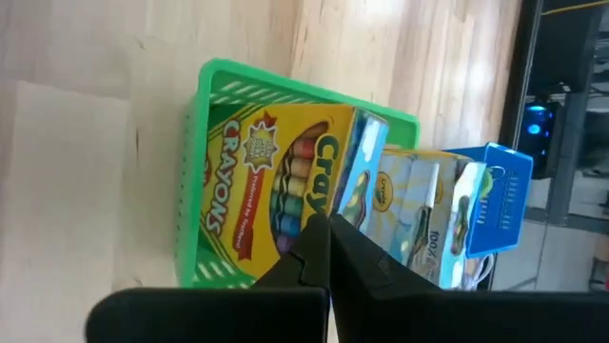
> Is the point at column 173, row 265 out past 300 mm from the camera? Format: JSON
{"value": false}
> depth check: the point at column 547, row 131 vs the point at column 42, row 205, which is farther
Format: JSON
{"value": "point at column 547, row 131"}
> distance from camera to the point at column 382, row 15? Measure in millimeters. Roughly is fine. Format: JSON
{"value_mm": 244}
